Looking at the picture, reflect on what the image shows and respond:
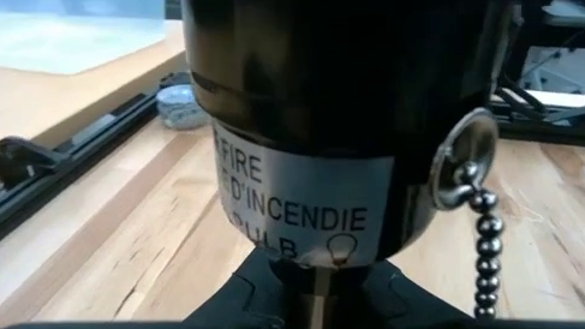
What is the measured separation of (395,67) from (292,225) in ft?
0.091

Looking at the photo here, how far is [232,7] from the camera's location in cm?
4.9

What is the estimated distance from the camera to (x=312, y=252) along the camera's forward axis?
62 mm

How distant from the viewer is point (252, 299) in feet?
0.207

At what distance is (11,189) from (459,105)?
33.4 centimetres

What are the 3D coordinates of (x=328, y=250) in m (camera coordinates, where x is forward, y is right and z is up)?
(0.061, 0.006, -0.014)

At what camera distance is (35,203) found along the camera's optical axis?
0.282m

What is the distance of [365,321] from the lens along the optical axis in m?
0.066

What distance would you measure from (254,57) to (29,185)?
31.0 cm

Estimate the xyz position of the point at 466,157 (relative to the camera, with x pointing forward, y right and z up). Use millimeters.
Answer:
(59, 26, 1)

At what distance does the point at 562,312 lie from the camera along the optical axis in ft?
0.741

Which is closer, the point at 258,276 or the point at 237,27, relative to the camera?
the point at 237,27

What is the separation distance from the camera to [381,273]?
0.244 feet

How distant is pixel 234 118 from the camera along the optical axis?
0.187ft

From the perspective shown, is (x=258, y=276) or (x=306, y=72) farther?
(x=258, y=276)

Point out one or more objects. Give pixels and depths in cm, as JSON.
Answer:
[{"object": "socket", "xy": [336, 112], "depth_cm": 5.1}]
